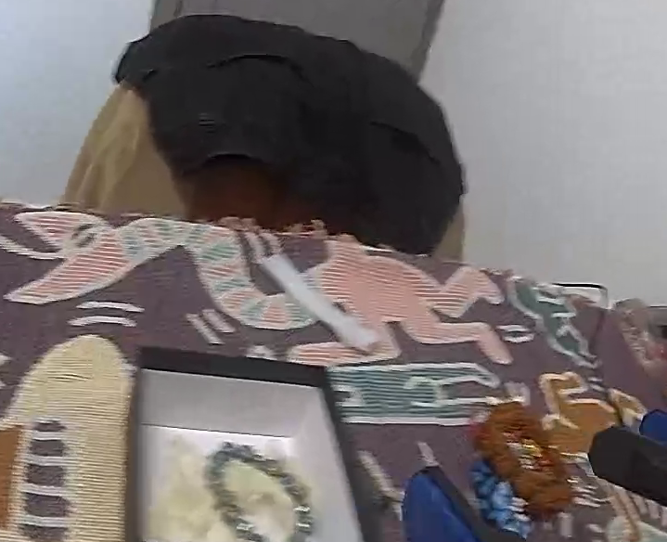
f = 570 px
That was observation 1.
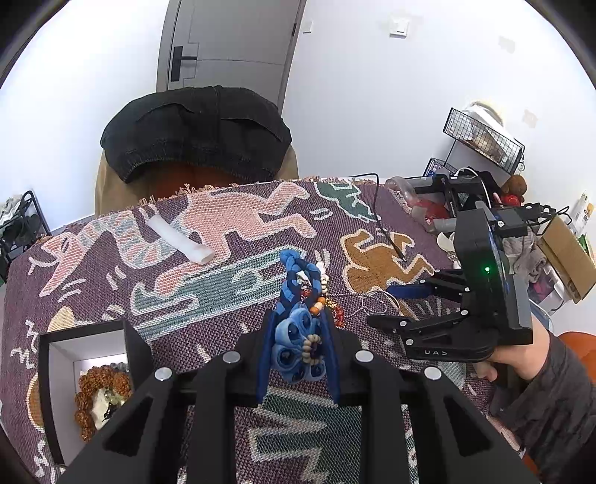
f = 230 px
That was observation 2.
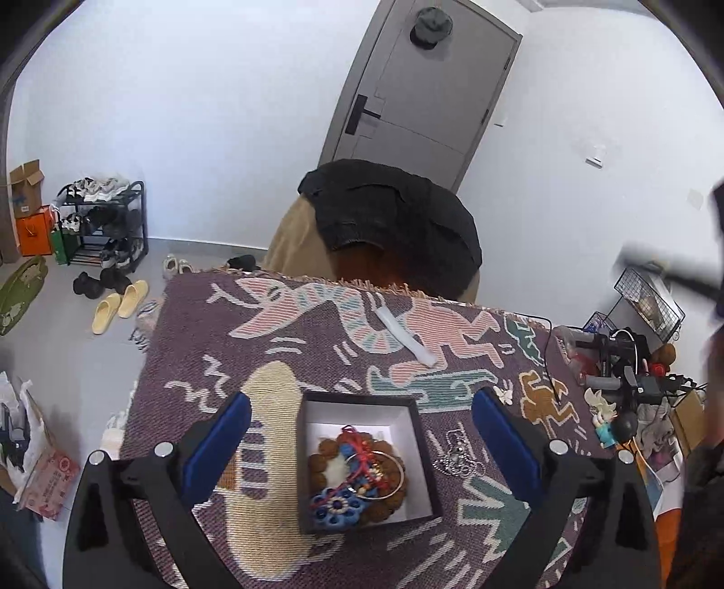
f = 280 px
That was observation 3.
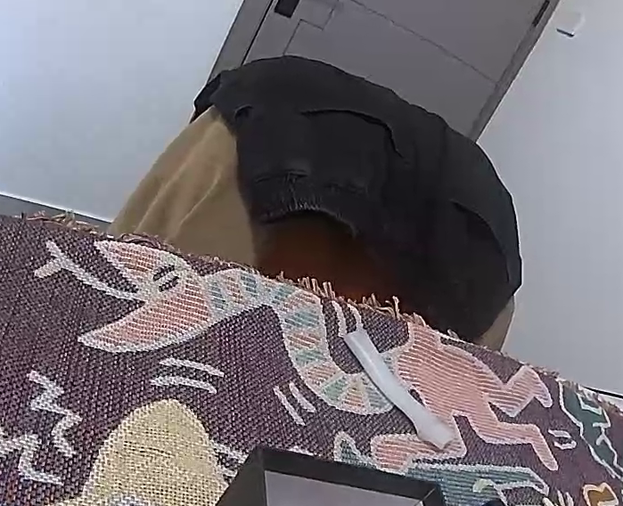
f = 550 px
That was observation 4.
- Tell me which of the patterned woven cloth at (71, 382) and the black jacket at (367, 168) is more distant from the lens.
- The black jacket
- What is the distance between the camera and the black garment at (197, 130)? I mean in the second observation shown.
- 429 mm
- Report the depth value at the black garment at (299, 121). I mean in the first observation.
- 680 mm
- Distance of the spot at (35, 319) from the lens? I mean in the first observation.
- 338 mm
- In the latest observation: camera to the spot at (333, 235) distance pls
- 631 mm
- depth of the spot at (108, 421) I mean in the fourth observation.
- 267 mm
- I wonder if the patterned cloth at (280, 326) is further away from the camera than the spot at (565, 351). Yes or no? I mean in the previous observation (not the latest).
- No
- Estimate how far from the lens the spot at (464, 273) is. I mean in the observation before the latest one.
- 657 mm
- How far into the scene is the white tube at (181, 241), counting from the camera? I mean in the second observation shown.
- 266 mm
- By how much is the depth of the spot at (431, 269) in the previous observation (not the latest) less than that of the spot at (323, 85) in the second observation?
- 421 mm
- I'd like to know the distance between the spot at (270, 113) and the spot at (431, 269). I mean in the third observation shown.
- 1228 mm
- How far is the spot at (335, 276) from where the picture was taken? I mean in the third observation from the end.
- 284 mm
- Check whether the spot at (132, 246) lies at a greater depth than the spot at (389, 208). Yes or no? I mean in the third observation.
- Yes
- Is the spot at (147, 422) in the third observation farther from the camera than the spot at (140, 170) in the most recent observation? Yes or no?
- No
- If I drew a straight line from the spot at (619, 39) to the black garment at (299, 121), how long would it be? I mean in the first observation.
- 939 mm
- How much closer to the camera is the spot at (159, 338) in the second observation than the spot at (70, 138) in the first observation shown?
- 1393 mm
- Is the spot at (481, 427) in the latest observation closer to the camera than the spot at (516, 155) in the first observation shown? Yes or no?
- Yes
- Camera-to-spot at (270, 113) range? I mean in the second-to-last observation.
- 1121 mm
